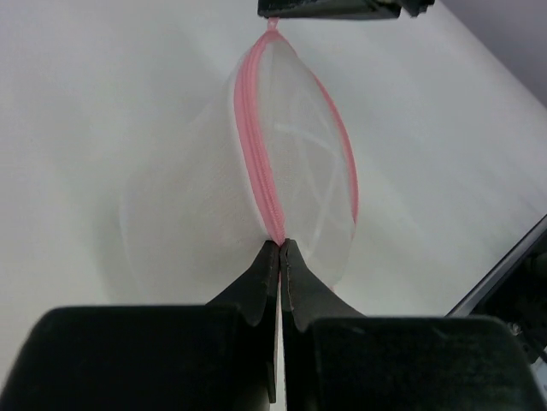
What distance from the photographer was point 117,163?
1.050 ft

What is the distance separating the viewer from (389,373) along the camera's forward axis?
3.0 cm

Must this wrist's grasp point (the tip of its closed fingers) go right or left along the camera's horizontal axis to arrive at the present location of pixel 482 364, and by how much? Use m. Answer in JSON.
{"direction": "right", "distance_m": 0.018}

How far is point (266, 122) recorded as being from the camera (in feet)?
0.557

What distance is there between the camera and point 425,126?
0.450m

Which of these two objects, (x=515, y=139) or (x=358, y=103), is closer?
(x=358, y=103)

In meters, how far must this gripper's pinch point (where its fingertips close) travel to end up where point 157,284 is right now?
0.171

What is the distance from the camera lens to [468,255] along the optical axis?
380 millimetres

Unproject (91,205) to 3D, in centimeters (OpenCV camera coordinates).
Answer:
(-16.8, 0.0, 29.8)

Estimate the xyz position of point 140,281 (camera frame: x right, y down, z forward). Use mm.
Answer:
(-116, 63, 281)

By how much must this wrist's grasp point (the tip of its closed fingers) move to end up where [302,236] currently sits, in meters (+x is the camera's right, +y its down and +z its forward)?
(0.012, -0.003, 0.023)

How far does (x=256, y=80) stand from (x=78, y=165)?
0.224 m

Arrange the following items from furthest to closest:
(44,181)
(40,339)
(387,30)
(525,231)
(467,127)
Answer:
1. (387,30)
2. (467,127)
3. (525,231)
4. (44,181)
5. (40,339)

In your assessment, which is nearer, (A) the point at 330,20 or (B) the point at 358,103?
(B) the point at 358,103

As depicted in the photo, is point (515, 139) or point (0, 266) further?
point (515, 139)

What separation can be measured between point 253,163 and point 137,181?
206 millimetres

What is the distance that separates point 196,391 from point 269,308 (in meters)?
0.048

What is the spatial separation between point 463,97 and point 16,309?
59.3cm

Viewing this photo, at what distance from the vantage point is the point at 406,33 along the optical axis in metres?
0.530

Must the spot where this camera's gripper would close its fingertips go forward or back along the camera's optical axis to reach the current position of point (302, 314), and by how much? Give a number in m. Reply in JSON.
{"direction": "back", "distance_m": 0.079}

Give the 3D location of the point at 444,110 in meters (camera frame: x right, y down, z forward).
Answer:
(0.240, -0.138, 0.476)

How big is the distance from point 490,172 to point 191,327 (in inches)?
20.13

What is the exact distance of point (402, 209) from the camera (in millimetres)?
383

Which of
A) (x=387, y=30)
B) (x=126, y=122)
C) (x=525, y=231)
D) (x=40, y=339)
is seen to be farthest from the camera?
(x=387, y=30)

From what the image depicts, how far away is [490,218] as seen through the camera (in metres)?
0.412

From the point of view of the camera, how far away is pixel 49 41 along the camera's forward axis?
357mm

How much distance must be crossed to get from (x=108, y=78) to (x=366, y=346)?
406mm
